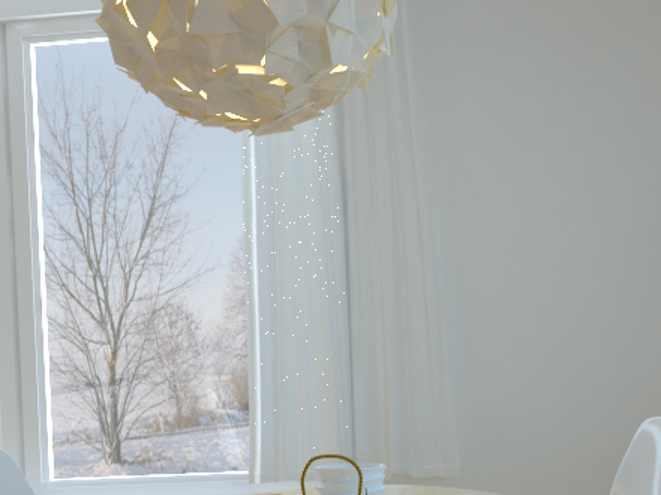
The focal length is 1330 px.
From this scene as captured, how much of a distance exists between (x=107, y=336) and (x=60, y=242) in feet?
1.38

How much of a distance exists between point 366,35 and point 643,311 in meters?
2.59

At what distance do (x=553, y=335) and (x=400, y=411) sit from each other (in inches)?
25.1

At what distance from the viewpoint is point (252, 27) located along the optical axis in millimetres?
2511

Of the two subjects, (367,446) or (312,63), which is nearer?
(312,63)

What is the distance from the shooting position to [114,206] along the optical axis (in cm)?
522

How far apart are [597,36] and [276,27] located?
8.96ft

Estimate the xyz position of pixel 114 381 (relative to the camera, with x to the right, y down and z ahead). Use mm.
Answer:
(-849, 527, 5181)

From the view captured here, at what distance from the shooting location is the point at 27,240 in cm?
522

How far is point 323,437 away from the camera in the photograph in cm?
487

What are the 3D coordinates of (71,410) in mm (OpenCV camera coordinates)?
(-1023, 642, 5193)

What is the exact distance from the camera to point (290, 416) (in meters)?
4.90

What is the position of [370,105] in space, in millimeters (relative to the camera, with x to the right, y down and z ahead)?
(151, -530, 4990)

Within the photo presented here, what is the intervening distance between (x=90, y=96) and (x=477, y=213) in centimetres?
160

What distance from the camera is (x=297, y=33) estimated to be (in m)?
2.54

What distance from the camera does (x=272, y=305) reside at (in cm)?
500

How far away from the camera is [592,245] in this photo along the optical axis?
4.94 m

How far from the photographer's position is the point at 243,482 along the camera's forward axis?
16.7 ft

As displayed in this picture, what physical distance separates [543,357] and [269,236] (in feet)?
3.67

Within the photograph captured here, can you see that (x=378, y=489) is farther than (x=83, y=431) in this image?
No

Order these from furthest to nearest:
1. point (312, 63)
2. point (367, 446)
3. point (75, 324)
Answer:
point (75, 324), point (367, 446), point (312, 63)

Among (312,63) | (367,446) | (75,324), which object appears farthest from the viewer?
(75,324)
